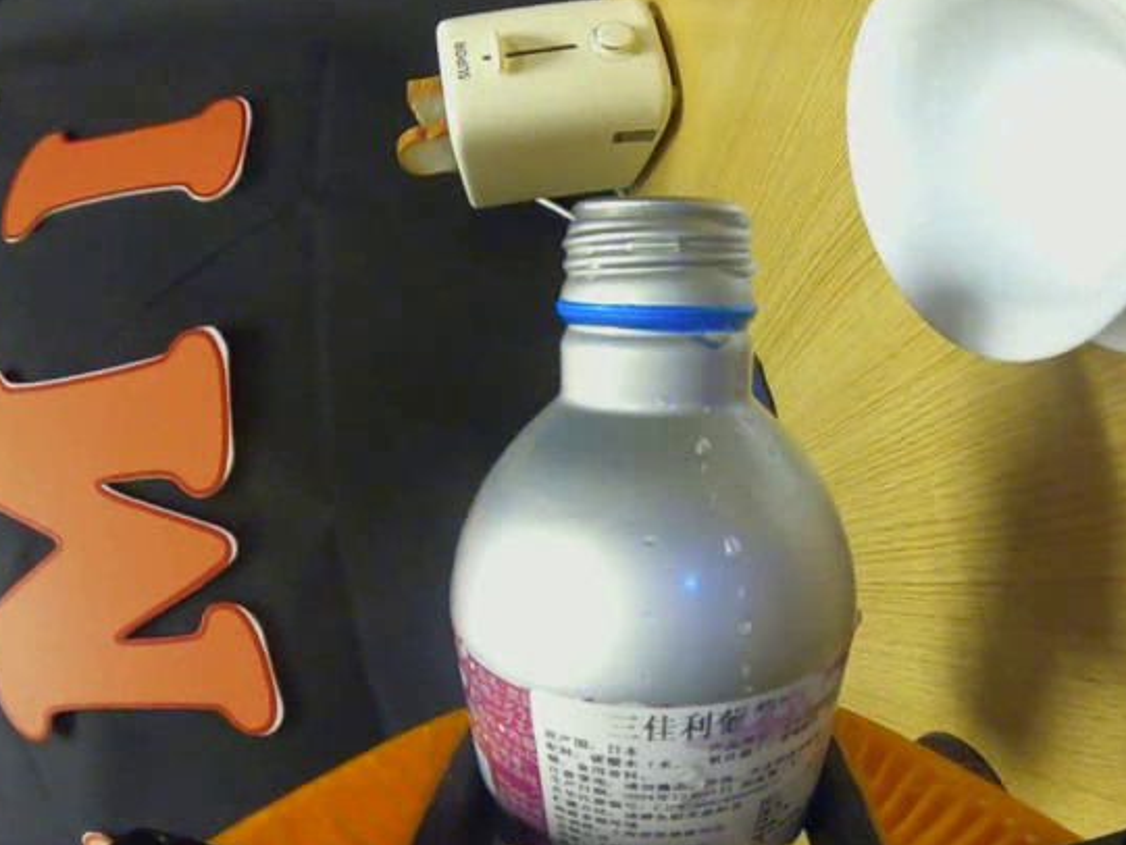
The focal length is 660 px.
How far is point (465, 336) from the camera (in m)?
0.580
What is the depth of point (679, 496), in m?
0.081
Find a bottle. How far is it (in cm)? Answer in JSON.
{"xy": [652, 558], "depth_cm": 7.7}
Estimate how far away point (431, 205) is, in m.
0.568
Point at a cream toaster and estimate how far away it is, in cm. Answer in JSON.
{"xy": [554, 98], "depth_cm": 32.8}
